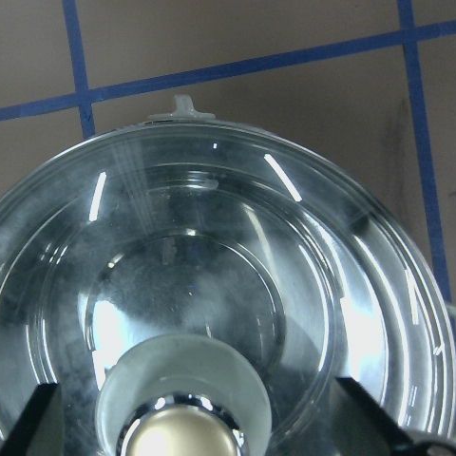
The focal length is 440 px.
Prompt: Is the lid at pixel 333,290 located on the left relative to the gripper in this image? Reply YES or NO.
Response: NO

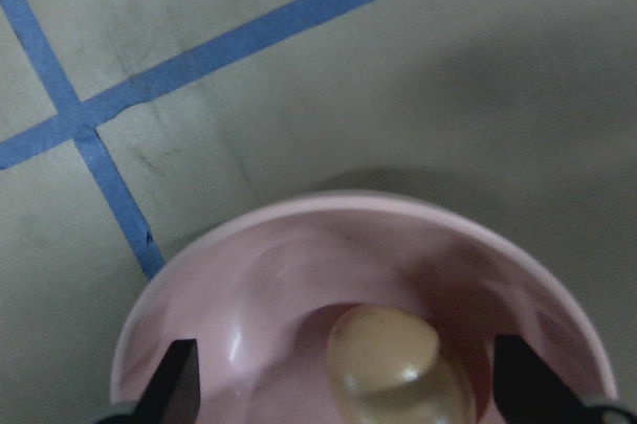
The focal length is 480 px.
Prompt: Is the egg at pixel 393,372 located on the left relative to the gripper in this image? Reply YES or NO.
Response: NO

